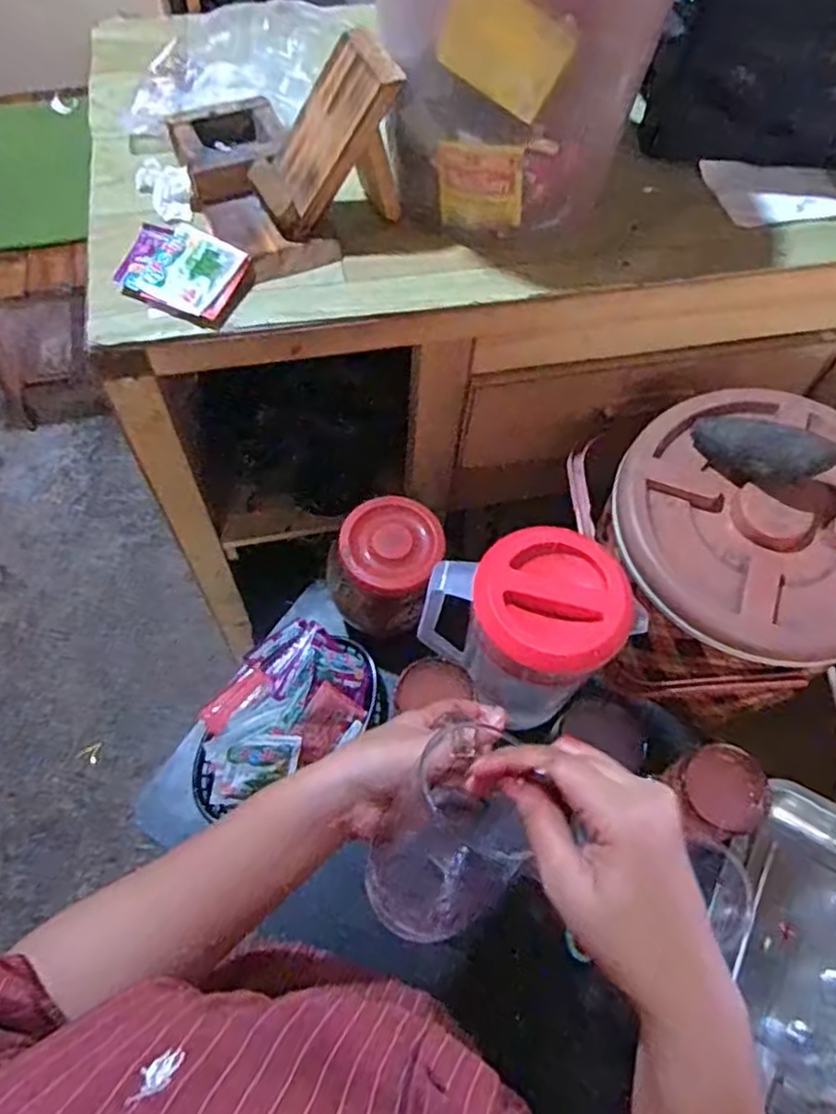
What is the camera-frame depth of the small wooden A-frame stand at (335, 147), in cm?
58.9
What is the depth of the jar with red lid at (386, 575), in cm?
71.4
